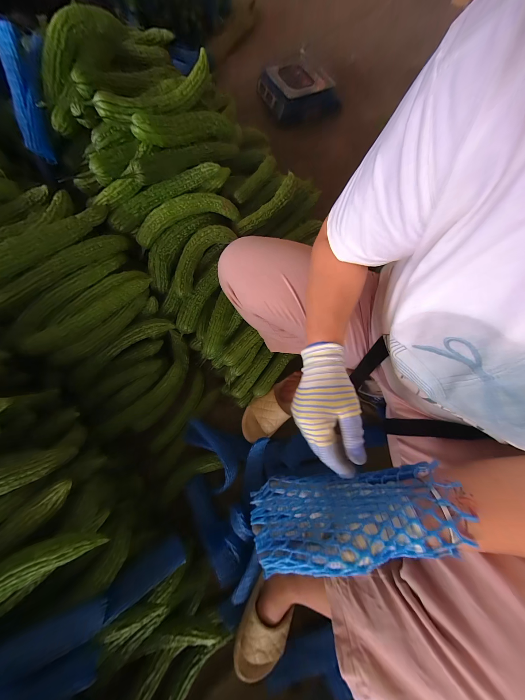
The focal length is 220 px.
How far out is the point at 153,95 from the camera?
0.440 metres

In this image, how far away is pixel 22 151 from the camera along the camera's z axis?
499 millimetres

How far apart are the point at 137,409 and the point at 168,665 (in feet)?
1.647

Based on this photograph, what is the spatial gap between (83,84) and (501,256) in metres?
0.675

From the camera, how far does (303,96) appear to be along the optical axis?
0.871m

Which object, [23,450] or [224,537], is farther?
[224,537]

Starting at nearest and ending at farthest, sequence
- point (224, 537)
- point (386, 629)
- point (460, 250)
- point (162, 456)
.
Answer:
point (460, 250)
point (386, 629)
point (224, 537)
point (162, 456)

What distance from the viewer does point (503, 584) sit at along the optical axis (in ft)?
0.708

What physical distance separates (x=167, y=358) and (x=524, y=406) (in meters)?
0.625

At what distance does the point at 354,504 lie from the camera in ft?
0.799

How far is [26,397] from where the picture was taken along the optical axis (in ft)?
1.330

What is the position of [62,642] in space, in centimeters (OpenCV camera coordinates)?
(-29.0, 42.3, 31.9)

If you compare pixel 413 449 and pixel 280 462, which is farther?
pixel 280 462

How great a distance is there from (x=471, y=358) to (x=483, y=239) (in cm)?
10.6

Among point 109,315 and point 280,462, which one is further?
point 280,462

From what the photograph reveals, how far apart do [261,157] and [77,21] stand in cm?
40.5

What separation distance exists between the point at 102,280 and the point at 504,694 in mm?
758

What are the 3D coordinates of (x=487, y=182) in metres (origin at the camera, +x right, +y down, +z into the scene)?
(0.138, -0.103, 0.135)

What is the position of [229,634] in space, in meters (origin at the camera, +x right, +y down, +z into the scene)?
(-0.071, 0.610, 0.473)

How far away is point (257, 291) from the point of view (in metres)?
0.397

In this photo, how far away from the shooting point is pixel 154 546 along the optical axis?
17.67 inches

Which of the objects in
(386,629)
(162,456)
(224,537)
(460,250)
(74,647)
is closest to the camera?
(460,250)

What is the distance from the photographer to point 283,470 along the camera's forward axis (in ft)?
1.875
